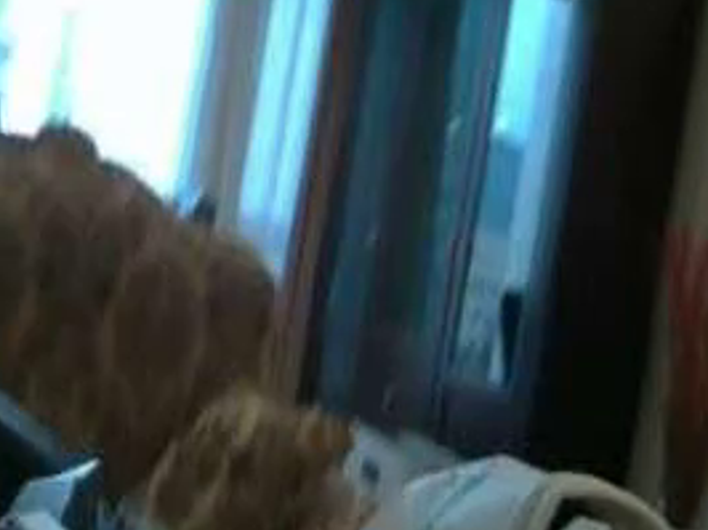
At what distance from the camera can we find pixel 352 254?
3727 millimetres

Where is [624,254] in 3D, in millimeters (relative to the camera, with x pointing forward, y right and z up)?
(2681, 782, 27)

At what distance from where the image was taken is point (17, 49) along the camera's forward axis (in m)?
3.543

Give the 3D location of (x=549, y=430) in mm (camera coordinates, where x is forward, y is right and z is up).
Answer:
(2592, 546, -351)

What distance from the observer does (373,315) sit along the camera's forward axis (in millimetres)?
3461

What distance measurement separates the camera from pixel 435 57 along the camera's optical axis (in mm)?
3373

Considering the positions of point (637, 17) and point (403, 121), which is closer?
point (637, 17)

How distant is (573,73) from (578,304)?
50.2 centimetres

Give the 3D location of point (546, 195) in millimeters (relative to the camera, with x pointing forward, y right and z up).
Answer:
(2608, 547, 153)

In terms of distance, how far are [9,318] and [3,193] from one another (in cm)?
18.8

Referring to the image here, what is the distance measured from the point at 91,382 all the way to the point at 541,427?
4.532ft

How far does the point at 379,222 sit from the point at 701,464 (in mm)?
1554

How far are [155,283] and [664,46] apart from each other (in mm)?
1699

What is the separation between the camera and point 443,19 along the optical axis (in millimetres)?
3392

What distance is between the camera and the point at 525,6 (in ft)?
9.482

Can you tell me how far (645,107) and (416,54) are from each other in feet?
3.511

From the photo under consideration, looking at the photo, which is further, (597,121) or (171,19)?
(171,19)

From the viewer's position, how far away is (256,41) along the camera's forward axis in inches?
163.64

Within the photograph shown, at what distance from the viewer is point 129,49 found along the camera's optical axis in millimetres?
3913

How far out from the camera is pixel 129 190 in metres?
1.775
